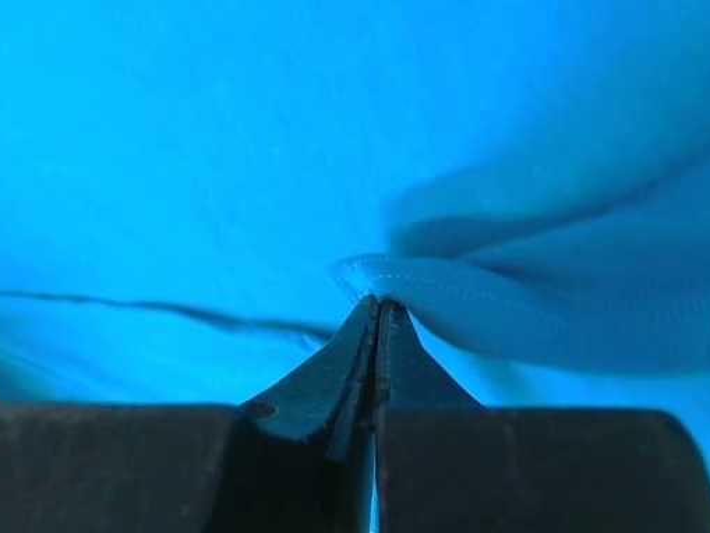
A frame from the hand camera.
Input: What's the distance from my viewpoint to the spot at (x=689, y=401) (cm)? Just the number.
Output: 14.1
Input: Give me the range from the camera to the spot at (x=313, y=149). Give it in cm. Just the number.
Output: 17.3
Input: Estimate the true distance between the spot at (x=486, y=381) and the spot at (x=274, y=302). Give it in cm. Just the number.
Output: 8.9
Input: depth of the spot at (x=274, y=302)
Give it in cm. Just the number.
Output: 21.9
